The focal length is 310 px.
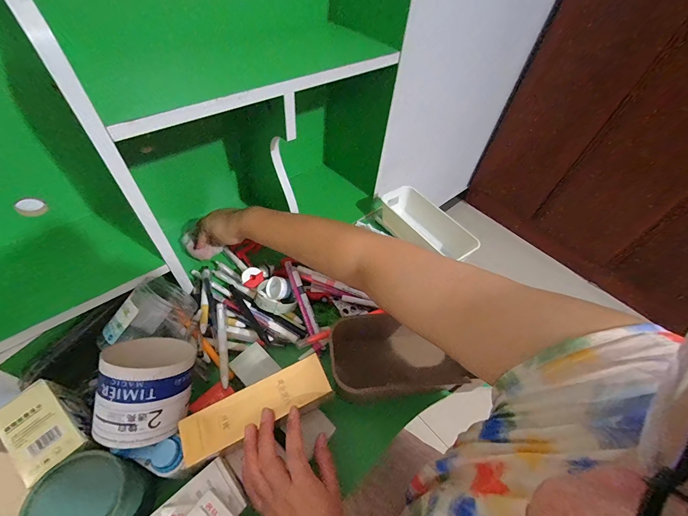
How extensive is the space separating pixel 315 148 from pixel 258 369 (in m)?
0.55

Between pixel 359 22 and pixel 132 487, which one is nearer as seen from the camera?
pixel 132 487

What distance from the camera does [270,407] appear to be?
0.36 meters

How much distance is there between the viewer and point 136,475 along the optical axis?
33.9cm

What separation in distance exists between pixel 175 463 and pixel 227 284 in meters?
0.27

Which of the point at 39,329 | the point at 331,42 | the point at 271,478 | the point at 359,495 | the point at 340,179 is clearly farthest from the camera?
the point at 340,179

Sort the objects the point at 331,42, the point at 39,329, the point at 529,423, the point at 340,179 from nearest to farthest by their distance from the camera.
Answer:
the point at 529,423, the point at 39,329, the point at 331,42, the point at 340,179

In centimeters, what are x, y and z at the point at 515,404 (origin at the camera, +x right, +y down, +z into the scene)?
(13.2, 11.3, 23.6)

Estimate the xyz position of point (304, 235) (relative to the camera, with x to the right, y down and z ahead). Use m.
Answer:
(-0.053, -0.029, 0.404)

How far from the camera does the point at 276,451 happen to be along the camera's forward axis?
330mm

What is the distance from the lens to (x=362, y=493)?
518 millimetres

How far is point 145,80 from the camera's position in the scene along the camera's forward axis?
60.6 cm

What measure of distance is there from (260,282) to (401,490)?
0.42 meters

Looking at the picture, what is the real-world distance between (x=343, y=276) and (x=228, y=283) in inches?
9.60

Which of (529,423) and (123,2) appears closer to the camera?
(529,423)

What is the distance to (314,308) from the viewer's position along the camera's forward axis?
1.697 feet

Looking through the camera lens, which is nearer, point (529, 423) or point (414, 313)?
point (529, 423)

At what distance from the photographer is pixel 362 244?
361mm

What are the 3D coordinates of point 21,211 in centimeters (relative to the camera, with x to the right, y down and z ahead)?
(-47.7, -6.9, 45.4)

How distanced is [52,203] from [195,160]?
8.80 inches

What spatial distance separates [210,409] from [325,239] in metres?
0.24

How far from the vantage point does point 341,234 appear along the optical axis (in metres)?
0.38

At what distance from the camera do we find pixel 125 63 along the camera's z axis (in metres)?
0.57
